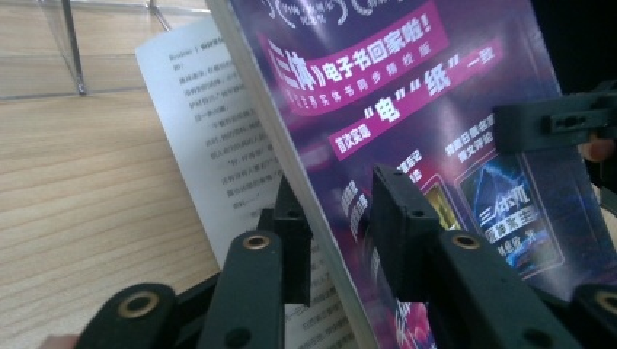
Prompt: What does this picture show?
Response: Black gripper jaws are around a glossy purple magazine or book with Chinese text on its cover, above a light wooden surface.

Prompt: Between pixel 166,166 and pixel 374,231, which is further from where the shot was taken?
Response: Pixel 166,166, by depth.

Prompt: Tell me which of pixel 229,74 and pixel 301,77 sits nearer to the lens.
Response: Pixel 301,77, I think.

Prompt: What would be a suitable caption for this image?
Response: A black gripper at a purple Chinese-language publication over a wooden surface.

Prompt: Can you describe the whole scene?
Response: A purple publication with white Chinese lettering and pink banners is tilted between black gripper parts. Behind it is a white page of printed text on a pale wood-grain surface. A clear, transparent object with thin dark edges is at the top left.

Prompt: I'm trying to figure out if the magazine at 406,109 or the white inner page at 211,137 is closer to the camera. Which?
Response: The magazine is closest.

